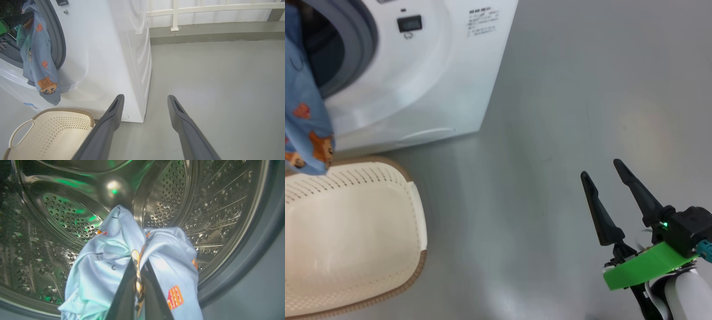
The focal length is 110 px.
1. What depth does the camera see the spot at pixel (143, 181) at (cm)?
About 30.3 cm.
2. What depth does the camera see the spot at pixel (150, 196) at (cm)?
About 34.2 cm.
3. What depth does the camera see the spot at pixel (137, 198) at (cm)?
About 32.8 cm.
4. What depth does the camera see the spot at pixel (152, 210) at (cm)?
About 36.5 cm.
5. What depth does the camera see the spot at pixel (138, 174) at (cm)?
About 28.5 cm.
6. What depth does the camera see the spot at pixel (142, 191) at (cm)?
About 32.1 cm.
